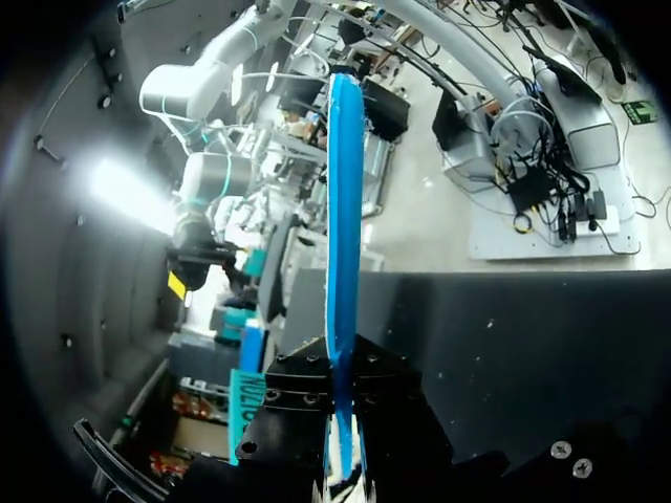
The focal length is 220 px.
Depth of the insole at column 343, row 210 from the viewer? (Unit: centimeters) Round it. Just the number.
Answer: 7
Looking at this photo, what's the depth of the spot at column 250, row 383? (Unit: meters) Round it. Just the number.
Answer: 0.58
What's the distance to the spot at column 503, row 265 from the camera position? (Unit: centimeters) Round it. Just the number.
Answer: 73
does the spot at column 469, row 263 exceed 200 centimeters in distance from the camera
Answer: No
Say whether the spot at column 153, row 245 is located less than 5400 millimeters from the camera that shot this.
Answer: Yes
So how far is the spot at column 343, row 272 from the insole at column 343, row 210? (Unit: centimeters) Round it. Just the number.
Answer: 2
